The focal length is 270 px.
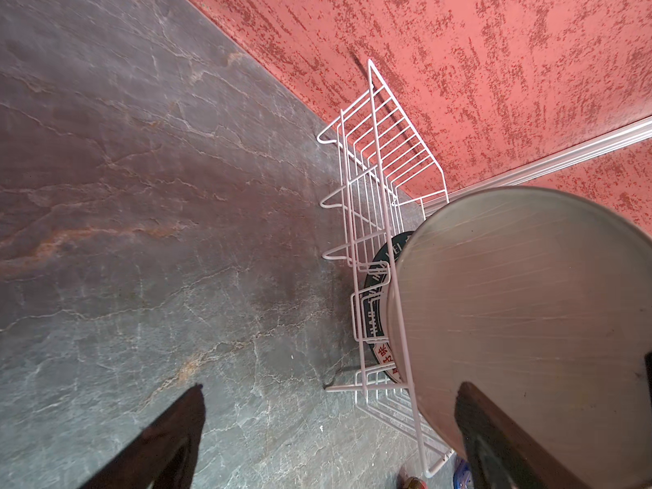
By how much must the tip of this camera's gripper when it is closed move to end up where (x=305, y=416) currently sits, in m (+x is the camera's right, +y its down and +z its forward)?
(-0.022, 0.114, 0.186)

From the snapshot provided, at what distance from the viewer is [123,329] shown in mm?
182

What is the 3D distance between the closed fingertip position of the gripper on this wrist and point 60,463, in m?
0.159

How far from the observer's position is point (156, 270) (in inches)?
8.11

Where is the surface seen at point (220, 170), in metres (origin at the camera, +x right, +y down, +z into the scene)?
(-0.105, -0.069, 0.276)

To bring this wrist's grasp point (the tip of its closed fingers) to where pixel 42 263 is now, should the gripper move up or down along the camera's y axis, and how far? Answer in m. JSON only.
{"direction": "up", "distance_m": 0.040}

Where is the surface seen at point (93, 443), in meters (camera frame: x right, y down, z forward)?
(-0.130, 0.105, 0.158)

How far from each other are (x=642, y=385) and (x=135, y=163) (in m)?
0.360

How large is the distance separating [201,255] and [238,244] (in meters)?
0.041

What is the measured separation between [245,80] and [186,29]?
7.3 centimetres

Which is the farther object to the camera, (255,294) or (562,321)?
(255,294)

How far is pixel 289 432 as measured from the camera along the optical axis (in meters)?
0.261

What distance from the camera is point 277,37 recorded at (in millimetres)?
370

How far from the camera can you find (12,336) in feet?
0.473

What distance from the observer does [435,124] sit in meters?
0.550

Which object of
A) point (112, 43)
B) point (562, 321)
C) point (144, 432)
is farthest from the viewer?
point (112, 43)

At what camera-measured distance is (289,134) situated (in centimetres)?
38.6

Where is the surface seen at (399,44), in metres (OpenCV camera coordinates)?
(0.105, -0.267, 0.388)

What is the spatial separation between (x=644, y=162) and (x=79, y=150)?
1017 mm

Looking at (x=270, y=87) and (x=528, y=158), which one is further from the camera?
(x=528, y=158)

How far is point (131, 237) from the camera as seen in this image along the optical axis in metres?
0.199

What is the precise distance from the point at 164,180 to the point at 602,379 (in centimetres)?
33.8

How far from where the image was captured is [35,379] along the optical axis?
0.147 meters

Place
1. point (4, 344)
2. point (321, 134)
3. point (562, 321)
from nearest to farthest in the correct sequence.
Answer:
point (4, 344) → point (562, 321) → point (321, 134)

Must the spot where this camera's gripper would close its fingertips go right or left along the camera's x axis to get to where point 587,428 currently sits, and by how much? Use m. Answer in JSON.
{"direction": "right", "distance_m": 0.162}

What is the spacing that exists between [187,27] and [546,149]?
31.99 inches

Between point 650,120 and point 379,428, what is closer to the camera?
point 379,428
